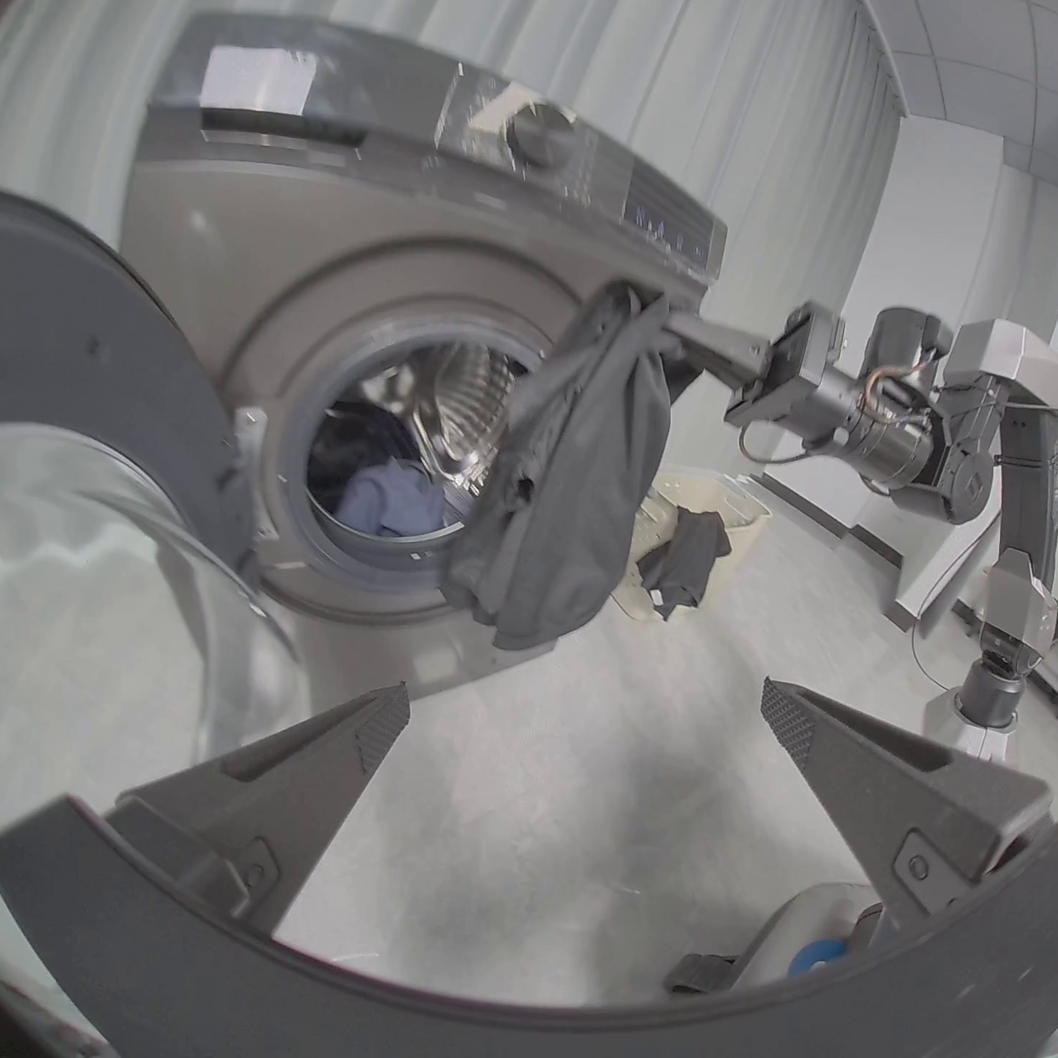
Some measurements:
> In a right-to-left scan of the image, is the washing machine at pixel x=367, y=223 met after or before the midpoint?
after
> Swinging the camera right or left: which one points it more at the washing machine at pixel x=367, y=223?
left
